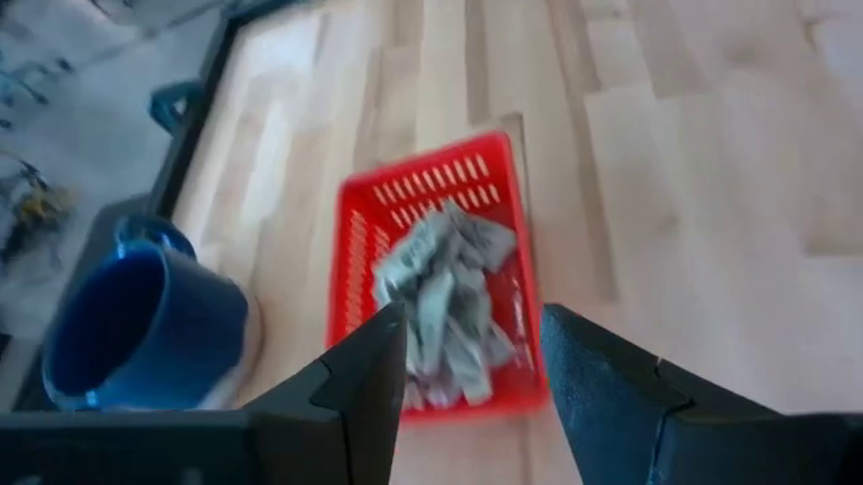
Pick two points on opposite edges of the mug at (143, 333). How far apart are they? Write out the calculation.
Actual size: about 12.2 cm
Edge pixels: (77, 289), (224, 388)
Size in pixels = sqrt((224 - 77)^2 + (388 - 289)^2) = 177 px
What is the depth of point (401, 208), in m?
0.29
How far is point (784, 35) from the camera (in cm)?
26.7
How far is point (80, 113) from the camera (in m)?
2.83
